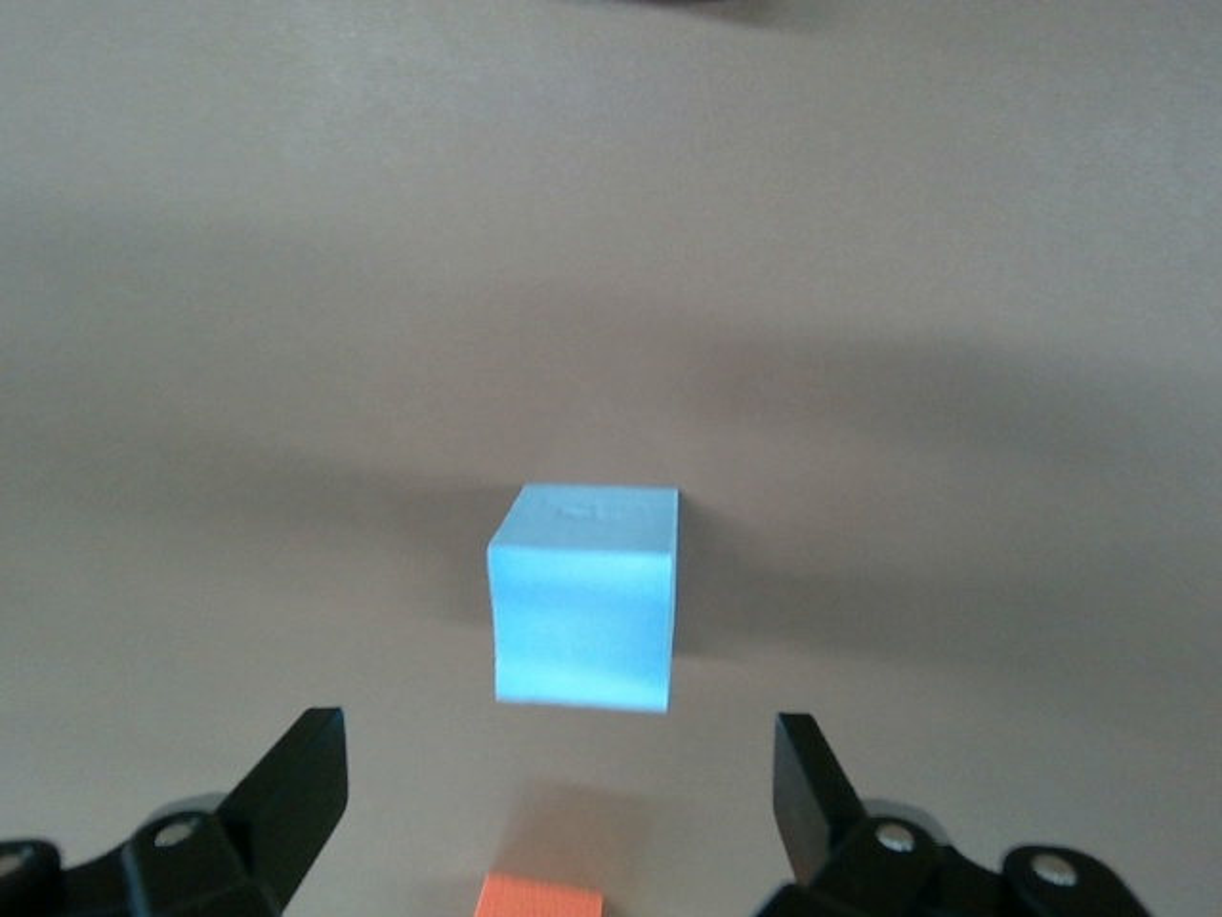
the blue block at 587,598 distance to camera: 24.5 cm
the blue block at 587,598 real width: 6.2 cm
